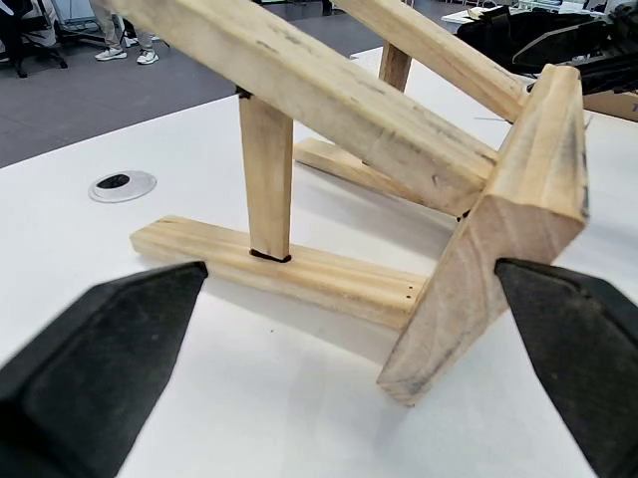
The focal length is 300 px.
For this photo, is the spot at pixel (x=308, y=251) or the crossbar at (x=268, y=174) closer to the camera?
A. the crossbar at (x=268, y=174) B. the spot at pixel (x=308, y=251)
A. the crossbar at (x=268, y=174)
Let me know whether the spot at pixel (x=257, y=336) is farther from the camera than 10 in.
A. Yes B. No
B. No
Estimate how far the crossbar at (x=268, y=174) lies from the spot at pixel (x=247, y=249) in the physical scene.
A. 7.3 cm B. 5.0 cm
A. 7.3 cm
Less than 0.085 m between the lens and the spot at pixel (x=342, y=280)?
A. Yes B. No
B. No
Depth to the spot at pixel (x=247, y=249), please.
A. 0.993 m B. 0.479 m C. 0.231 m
C. 0.231 m
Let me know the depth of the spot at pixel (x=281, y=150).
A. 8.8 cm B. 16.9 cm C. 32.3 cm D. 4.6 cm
B. 16.9 cm
